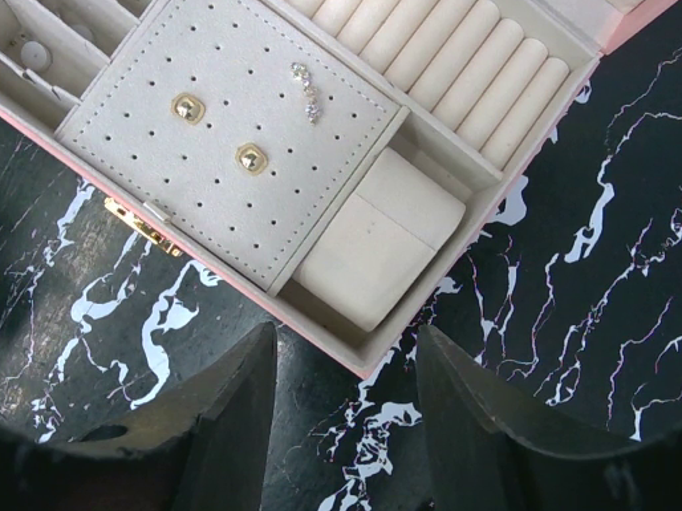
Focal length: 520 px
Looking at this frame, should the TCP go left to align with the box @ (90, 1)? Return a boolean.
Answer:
true
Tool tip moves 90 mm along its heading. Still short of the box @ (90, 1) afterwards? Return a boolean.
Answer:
true
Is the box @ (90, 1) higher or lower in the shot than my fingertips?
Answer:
higher
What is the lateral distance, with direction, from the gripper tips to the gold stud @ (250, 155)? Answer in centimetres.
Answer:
4.0 cm left
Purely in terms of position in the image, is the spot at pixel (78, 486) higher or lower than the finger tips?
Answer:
lower
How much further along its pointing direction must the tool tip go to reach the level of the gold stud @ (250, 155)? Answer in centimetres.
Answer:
approx. 9.1 cm
